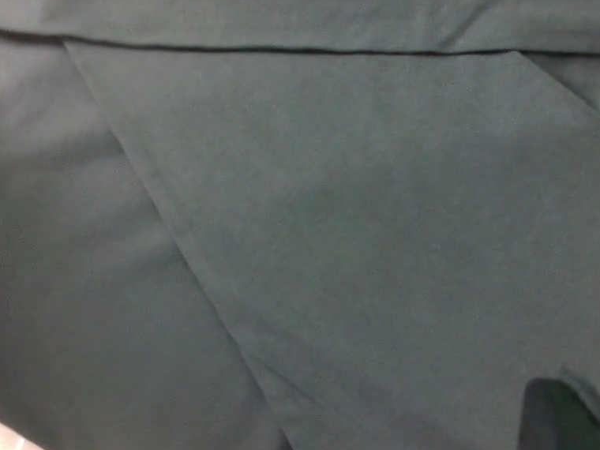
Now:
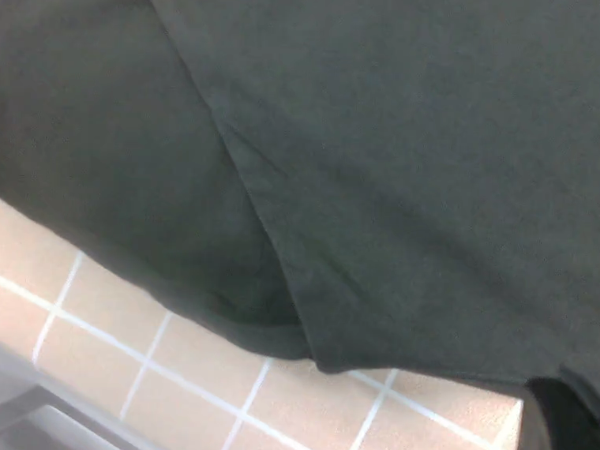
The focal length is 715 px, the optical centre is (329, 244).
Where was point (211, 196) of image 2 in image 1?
[242, 425]
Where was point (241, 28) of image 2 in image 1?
[263, 271]
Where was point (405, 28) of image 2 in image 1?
[407, 259]
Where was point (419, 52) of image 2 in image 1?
[422, 279]
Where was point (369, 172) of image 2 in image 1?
[389, 390]
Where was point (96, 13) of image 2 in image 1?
[135, 270]
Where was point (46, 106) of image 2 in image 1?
[88, 355]
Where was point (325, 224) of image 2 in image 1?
[353, 444]
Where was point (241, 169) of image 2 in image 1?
[269, 397]
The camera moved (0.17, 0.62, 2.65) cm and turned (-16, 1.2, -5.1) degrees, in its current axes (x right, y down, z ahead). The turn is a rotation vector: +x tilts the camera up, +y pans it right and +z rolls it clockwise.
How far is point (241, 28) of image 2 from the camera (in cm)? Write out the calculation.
Same point in image 1: (263, 271)
Lens distortion: small
Corrected for the turn = (263, 271) rotated by (16, -1.2, 5.1) degrees = (252, 61)
Parallax in y = 61 − 28 = 33 px
Pixels from centre = 61 − 244 = -183 px
Depth = (focal length × move down − pixels from centre × move ahead) / parallax = (715 × 0.62 − (-183) × 2.65) / 33 = (443.3 − (-484.95)) / 33 = 928.25 / 33 = 28.1 cm
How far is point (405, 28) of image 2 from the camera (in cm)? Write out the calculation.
Same point in image 1: (407, 259)
Lens distortion: small
Corrected for the turn = (407, 259) rotated by (16, -1.2, 5.1) degrees = (402, 62)
Parallax in y = 62 − 28 = 34 px
Pixels from centre = 62 − 244 = -182 px
Depth = (focal length × move down − pixels from centre × move ahead) / parallax = (715 × 0.62 − (-182) × 2.65) / 34 = (443.3 − (-482.3)) / 34 = 925.6 / 34 = 27.2 cm
